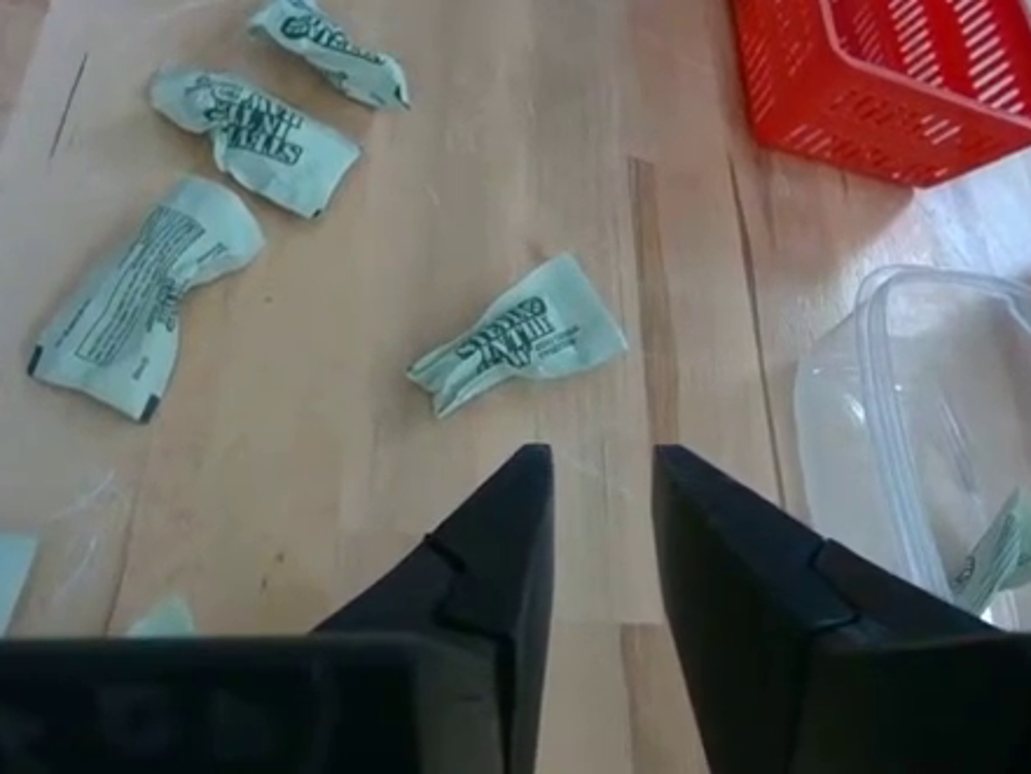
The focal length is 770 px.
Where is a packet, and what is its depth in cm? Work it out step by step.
Pixel: (1008, 546)
Opposite edges: (979, 538), (1026, 584)
Apparent size = √((1026 − 979)² + (584 − 538)²) = 66 px
Real size ≈ 1.9 cm
Distance from the camera = focal length × real size ÷ apparent size = 770 × 1.9 ÷ 66 = 22.2 cm
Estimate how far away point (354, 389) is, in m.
0.20
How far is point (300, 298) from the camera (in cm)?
20.0
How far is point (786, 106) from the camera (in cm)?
27.4
